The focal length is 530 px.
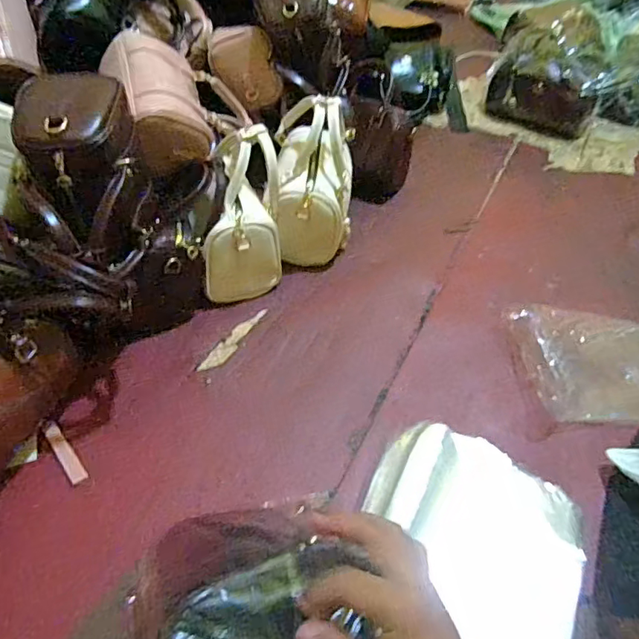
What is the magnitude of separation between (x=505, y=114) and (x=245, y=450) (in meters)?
1.086

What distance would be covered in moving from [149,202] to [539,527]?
62.4cm

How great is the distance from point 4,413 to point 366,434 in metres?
0.428

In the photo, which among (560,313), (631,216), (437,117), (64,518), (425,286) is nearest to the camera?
(64,518)

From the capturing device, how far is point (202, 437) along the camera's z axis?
2.234 feet

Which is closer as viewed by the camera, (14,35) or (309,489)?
(309,489)

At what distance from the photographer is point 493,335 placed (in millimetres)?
797

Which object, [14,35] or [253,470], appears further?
[14,35]

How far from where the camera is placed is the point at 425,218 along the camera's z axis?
3.283 ft

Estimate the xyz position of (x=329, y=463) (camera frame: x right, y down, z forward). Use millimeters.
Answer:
(11, 170, 656)

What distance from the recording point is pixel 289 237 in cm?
83.2

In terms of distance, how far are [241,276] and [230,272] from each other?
2.1 cm

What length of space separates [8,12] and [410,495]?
3.208 feet

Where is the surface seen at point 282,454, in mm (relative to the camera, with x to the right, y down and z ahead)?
(-46, 161, 663)

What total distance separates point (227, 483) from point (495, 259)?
1.917 feet

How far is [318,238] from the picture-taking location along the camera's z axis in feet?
2.774

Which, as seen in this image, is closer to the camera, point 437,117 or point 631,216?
point 631,216

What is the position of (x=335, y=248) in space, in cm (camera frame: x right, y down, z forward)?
(2.6, -12.0, 87.0)

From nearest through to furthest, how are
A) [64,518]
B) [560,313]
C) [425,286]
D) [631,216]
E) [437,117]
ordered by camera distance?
[64,518]
[560,313]
[425,286]
[631,216]
[437,117]

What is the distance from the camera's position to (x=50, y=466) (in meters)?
0.643

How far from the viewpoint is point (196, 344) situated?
0.776 meters

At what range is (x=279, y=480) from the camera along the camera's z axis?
25.11 inches

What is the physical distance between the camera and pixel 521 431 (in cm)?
70.3
